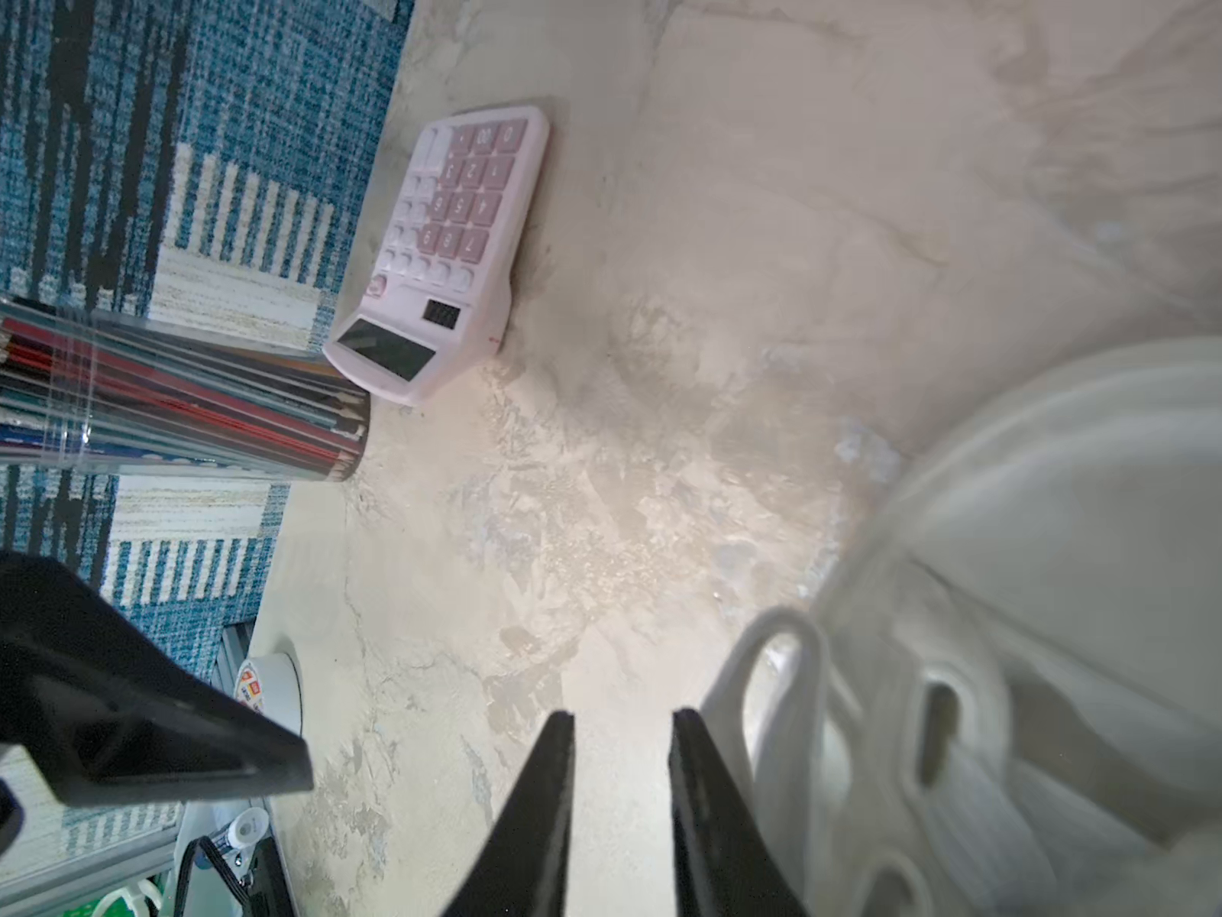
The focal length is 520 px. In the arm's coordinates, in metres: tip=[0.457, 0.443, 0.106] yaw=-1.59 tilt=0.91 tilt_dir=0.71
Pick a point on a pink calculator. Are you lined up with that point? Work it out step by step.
Pink calculator: at (425, 322)
Going straight down, the gripper lands at: (793, 665)
Error right in the picture: about -0.170 m
Error up in the picture: about 0.137 m
Picture right, in the arm's axes = (cos(yaw), sin(yaw)) = (cos(-1.59), sin(-1.59)) = (-0.019, -1.000)
Picture up, in the arm's axes = (-sin(yaw), cos(yaw)) = (1.000, -0.019)
Move = error right * picture right + error up * picture up = -0.170 * (-0.019, -1.000) + 0.137 * (1.000, -0.019) = (0.140, 0.167) m
Goal = tip + move = (0.457, 0.443) + (0.140, 0.167) = (0.597, 0.610) m
Distance to move = sqrt(0.140^2 + 0.167^2) = 0.218 m
Lined up (within 0.02 m)? 0.218 >= 0.02, so no
